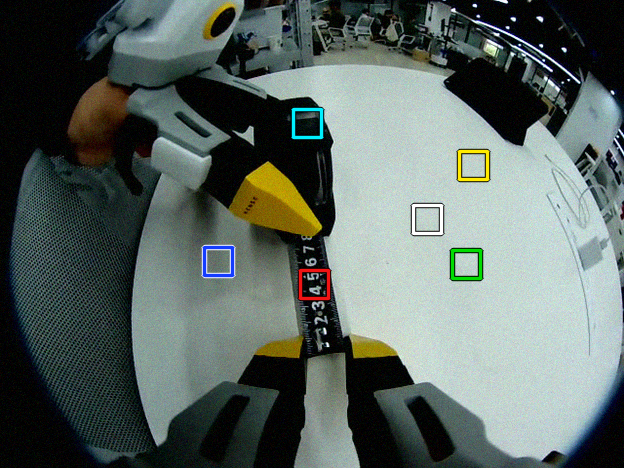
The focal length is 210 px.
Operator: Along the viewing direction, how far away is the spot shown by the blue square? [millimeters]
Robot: 152 mm
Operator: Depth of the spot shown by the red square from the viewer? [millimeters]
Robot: 125 mm
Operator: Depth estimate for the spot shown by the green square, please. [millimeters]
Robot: 138 mm
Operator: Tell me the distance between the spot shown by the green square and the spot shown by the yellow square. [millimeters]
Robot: 141 mm
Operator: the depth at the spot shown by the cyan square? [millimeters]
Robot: 98 mm
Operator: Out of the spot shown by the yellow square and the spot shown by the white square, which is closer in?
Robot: the spot shown by the white square
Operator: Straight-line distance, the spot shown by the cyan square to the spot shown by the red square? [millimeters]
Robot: 93 mm
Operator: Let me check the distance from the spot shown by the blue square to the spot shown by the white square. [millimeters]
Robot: 176 mm
